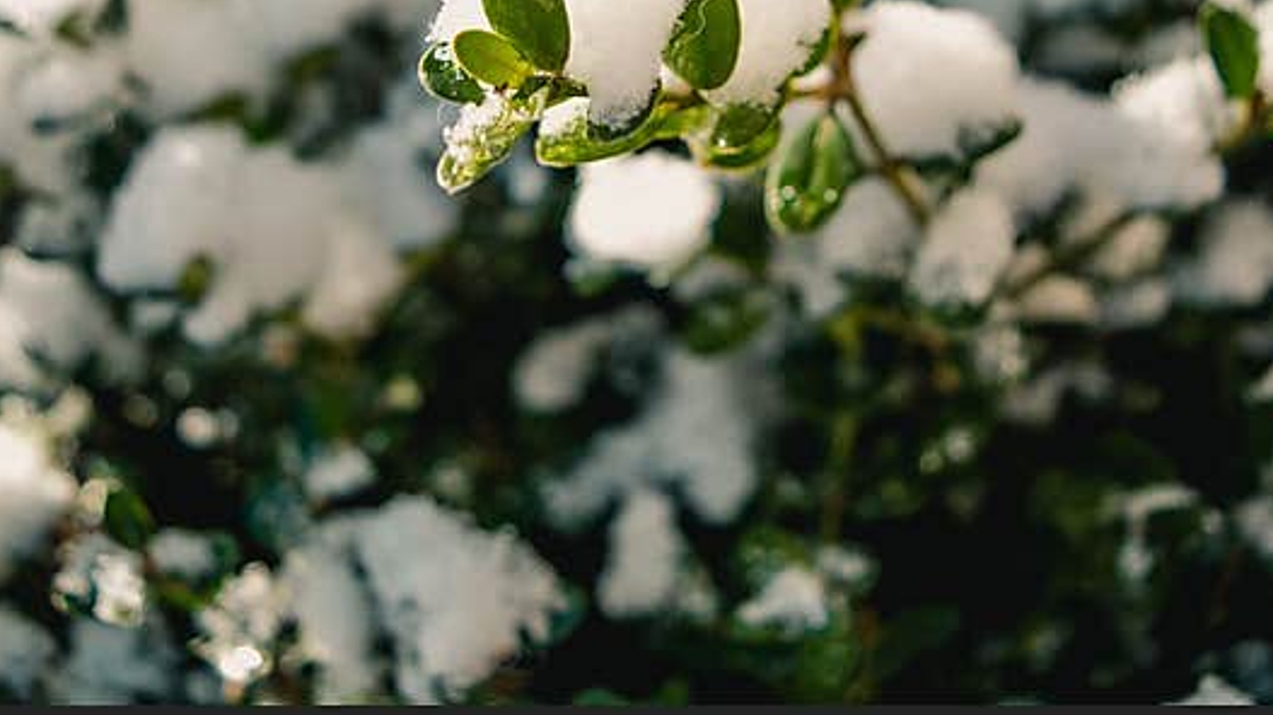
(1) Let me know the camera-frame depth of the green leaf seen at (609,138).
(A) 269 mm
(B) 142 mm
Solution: A
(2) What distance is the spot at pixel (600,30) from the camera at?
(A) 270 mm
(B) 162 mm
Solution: A
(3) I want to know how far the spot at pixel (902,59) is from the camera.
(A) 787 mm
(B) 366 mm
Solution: B
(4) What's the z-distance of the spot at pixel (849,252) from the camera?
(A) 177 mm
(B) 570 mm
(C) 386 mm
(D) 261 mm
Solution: C
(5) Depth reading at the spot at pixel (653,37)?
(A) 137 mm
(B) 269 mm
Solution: B
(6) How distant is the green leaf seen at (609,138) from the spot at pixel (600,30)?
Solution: 15 mm
